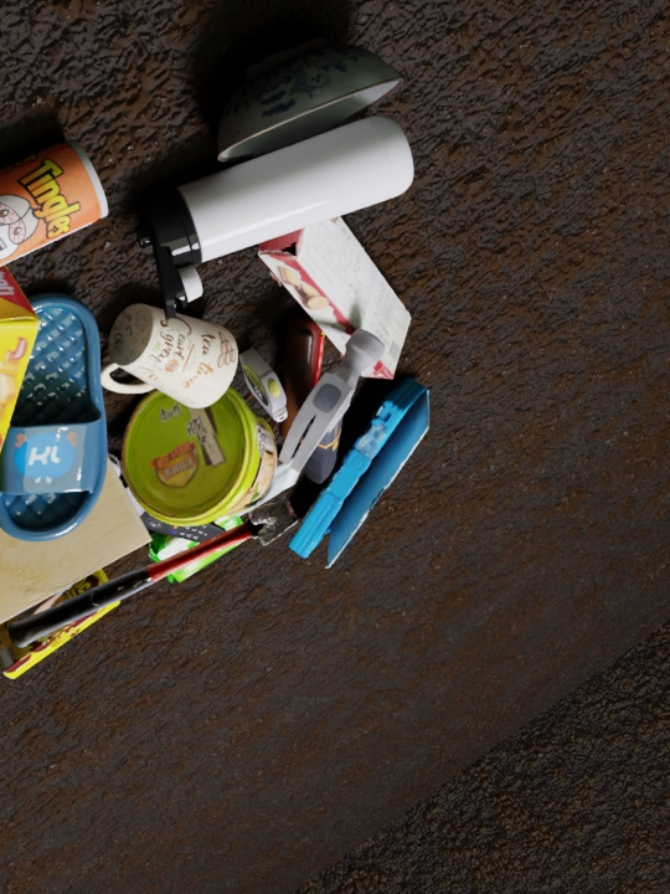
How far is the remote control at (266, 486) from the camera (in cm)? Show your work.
Edge pixels: (268, 455), (239, 516)
Actual span across the line of sight ≈ 7.5 cm
Span in pixels = √((268 − 239)² + (516 − 455)²) = 68 px
Focal length ≈ 1140 px
Distance = focal length × actual span / span in pixels = 1140 × 7.5 / 68 = 125.7 cm
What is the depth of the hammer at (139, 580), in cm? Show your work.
Edge pixels: (12, 644), (294, 511)
Actual span across the line of sight ≈ 32.5 cm
Span in pixels = √((294 − 12)² + (644 − 511)²) = 312 px
Distance = focal length × actual span / span in pixels = 1140 × 32.5 / 312 = 118.8 cm
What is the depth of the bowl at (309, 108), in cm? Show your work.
Edge pixels: (216, 147), (402, 78)
Actual span across the line of sight ≈ 15.2 cm
Span in pixels = √((402 − 216)² + (147 − 78)²) = 198 px
Distance = focal length × actual span / span in pixels = 1140 × 15.2 / 198 = 87.5 cm
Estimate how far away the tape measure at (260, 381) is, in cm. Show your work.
Edge pixels: (242, 351), (283, 422)
Actual span across the line of sight ≈ 8.2 cm
Span in pixels = √((283 − 242)² + (422 − 351)²) = 82 px
Distance = focal length × actual span / span in pixels = 1140 × 8.2 / 82 = 114.0 cm
